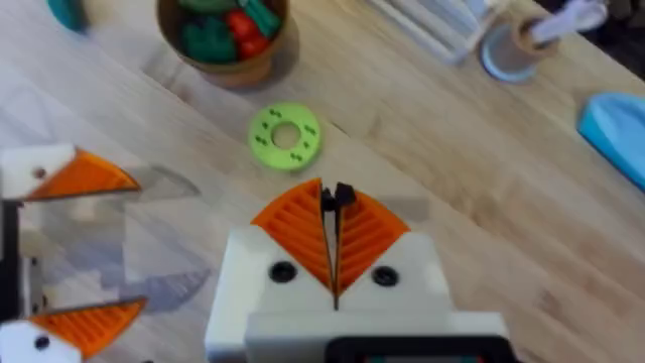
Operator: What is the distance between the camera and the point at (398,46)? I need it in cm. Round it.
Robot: 50 cm.
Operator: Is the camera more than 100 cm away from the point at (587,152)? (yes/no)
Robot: No.
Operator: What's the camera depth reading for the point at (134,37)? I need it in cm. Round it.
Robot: 47 cm.
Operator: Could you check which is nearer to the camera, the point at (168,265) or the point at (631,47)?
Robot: The point at (168,265).
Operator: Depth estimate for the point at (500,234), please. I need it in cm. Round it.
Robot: 49 cm.
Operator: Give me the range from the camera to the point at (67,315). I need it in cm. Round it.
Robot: 28 cm.
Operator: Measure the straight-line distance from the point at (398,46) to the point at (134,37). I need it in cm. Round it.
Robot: 35 cm.
